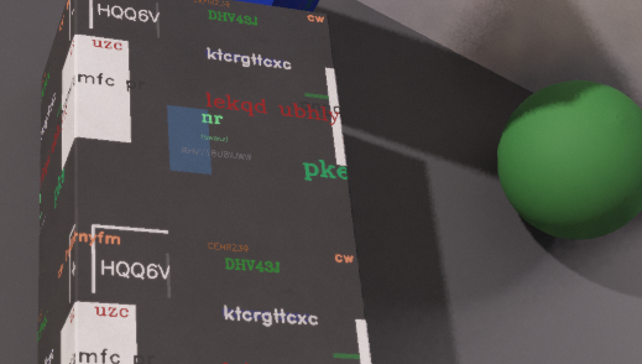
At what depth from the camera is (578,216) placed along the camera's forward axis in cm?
52.6

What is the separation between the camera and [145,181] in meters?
0.430

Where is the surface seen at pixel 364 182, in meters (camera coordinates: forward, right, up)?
(0.547, 0.018, 0.000)

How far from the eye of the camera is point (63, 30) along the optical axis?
1.557 ft

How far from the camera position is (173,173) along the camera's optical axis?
436 millimetres

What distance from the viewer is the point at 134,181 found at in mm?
429

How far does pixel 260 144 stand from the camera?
45.4cm

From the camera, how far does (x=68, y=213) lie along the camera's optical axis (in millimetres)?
427

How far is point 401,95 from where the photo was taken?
57.9 cm

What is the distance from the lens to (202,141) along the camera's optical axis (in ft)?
1.465
